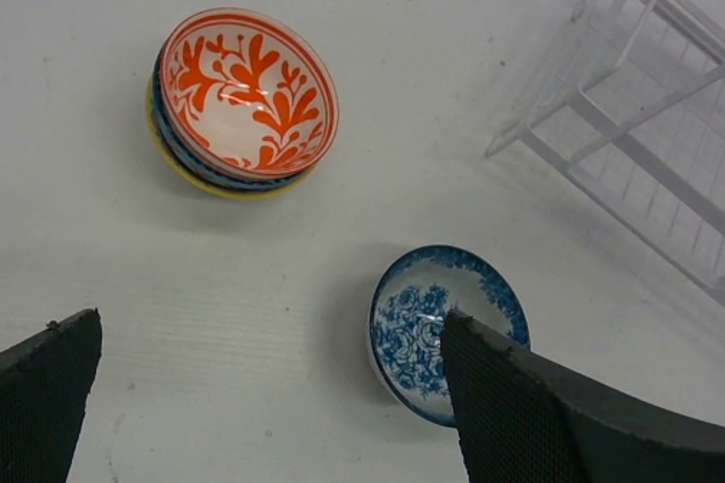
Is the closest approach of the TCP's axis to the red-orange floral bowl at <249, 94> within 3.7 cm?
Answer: no
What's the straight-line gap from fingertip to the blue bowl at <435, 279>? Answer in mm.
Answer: Around 276 mm, I'd say.
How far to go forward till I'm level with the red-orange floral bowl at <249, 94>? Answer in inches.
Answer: Estimated 10.3 in.
